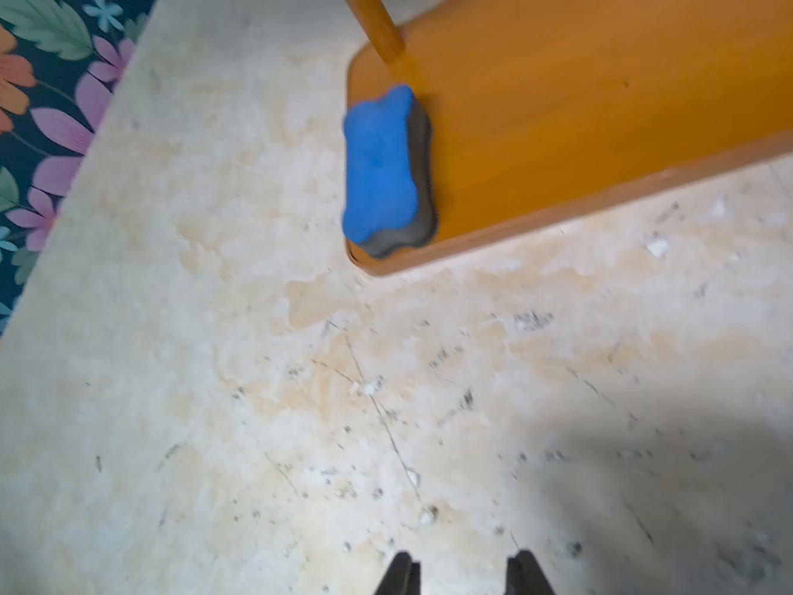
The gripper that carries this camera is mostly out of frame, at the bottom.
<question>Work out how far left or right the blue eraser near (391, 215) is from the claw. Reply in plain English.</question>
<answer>Compared with the fingertips, the blue eraser sits off to the side by 1.0 inches to the left.</answer>
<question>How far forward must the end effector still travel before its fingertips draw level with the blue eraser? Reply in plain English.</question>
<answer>Counting only the direction the gripper points, the blue eraser is ahead of the jaw tips by 4.1 inches.</answer>
